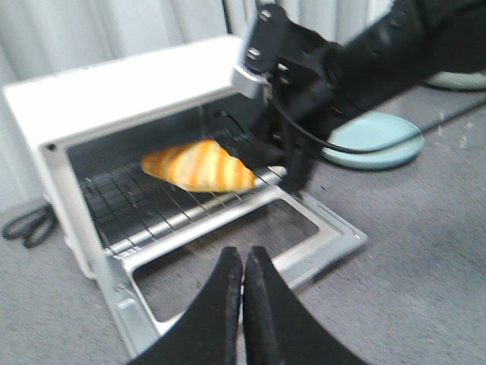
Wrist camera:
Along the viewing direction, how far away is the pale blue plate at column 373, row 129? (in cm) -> Roughly 73.4 centimeters from the viewpoint.
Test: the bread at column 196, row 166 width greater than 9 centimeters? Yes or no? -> no
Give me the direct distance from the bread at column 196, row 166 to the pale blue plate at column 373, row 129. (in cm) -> Just about 42.5 centimeters.
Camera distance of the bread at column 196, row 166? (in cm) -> Depth: 45.6 centimeters.
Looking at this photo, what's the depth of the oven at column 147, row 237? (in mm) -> 460 millimeters from the camera.
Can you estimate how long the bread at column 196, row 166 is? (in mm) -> It comes to about 140 millimeters.
